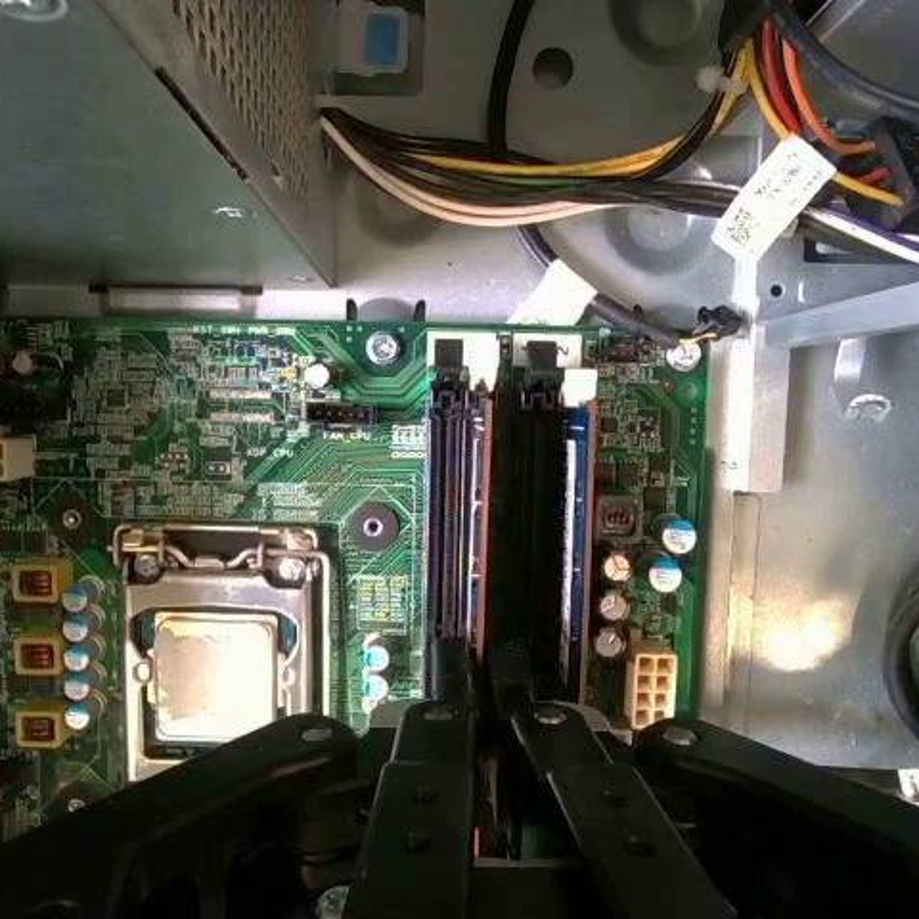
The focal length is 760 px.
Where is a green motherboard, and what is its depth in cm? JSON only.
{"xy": [106, 544], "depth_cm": 18.7}
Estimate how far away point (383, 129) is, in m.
0.168
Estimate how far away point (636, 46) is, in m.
0.186
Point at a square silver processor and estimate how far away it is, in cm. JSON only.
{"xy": [213, 659], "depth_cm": 18.5}
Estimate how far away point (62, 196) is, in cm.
10.8
